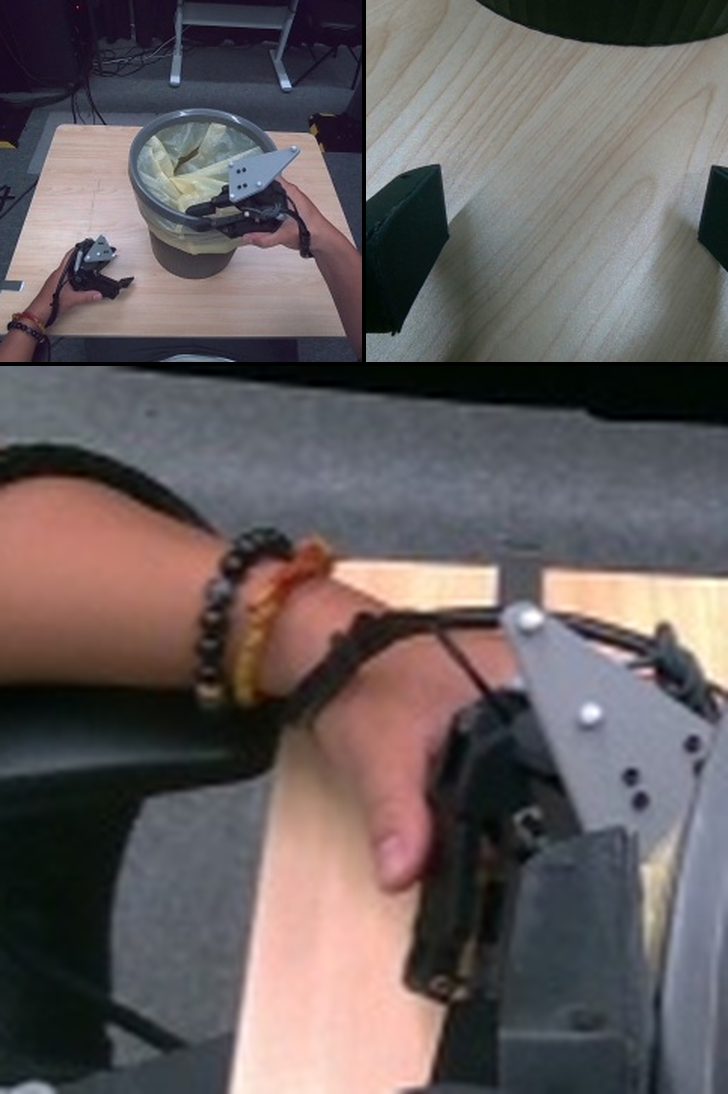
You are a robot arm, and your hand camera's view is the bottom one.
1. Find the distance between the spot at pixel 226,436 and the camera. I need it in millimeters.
Somewhere near 1540 mm.
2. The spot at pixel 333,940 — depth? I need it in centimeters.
About 43.2 cm.
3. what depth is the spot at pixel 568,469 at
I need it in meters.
Looks like 1.489 m.
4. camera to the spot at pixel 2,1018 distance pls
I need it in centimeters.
It's about 60.2 cm away.
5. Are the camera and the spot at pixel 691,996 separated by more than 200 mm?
Nope
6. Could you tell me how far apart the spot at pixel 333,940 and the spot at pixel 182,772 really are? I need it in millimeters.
Somewhere around 92 mm.
